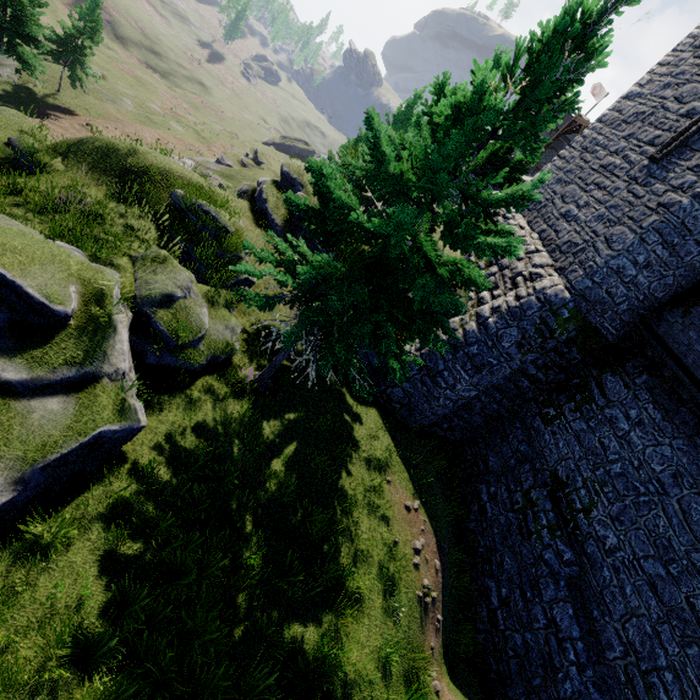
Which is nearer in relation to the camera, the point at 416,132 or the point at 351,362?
the point at 351,362

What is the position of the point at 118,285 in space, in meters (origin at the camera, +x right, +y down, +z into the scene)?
(-5.67, -1.59, 9.58)

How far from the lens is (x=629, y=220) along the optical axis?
1365cm

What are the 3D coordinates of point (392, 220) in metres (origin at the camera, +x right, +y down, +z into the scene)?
(0.76, -2.35, 7.00)

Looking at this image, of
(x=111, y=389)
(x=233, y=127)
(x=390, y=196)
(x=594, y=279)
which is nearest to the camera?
(x=111, y=389)

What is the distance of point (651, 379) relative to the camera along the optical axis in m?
13.6

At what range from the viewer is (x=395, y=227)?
719cm

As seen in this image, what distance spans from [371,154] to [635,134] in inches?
562

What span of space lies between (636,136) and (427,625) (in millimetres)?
19523

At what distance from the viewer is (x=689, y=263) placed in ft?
43.1

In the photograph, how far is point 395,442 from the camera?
15.0 m

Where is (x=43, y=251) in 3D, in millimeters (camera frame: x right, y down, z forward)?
(-6684, -2168, 8528)

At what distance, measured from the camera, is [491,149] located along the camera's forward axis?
855 centimetres

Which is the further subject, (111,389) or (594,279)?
(594,279)

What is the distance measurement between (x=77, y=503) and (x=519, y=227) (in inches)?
761

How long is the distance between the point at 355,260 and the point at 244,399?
597 centimetres

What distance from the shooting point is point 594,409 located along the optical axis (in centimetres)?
1498

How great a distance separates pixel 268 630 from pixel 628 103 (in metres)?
23.8

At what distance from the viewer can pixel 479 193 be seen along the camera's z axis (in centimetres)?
806

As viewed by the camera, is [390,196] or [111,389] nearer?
[111,389]

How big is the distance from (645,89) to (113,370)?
2320 cm

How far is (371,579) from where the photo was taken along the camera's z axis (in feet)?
34.5

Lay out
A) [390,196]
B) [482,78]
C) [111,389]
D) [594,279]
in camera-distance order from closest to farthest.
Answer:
[482,78] → [111,389] → [594,279] → [390,196]
